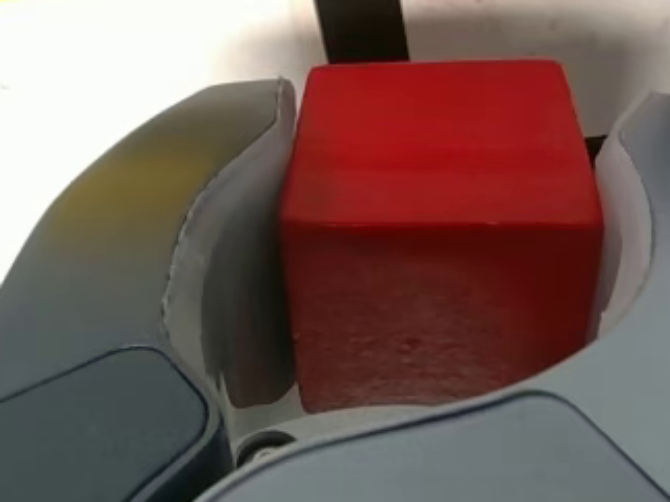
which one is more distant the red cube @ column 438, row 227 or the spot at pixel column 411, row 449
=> red cube @ column 438, row 227
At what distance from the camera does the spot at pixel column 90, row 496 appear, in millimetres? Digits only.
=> 65
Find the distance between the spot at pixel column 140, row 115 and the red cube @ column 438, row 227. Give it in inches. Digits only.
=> 4.2
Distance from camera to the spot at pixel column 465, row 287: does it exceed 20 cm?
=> no
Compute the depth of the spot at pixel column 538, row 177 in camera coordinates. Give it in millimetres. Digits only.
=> 108
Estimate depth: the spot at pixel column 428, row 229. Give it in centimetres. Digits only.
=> 10.4
